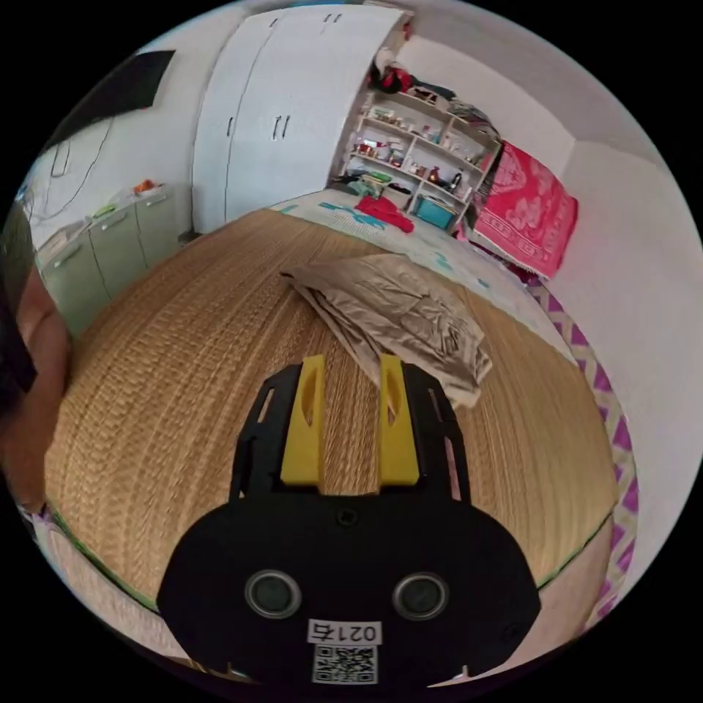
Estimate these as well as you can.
Give me the direct distance from the spot at pixel (332, 197) to the spot at pixel (491, 378). Give it in cm. Round it. Digits only. Answer: 134
Estimate how far the spot at pixel (352, 183) lies from the spot at pixel (499, 206) in the physical scene. Give it in cm. Round it. Digits only. Answer: 115
Judging from the image, how far is the spot at pixel (513, 354) from the spot at pixel (428, 275) (cm)? Round it. Digits only. Answer: 41
Which sits closer to the camera, the spot at pixel (332, 197) or the spot at pixel (480, 372), in this frame? Answer: spot at pixel (480, 372)
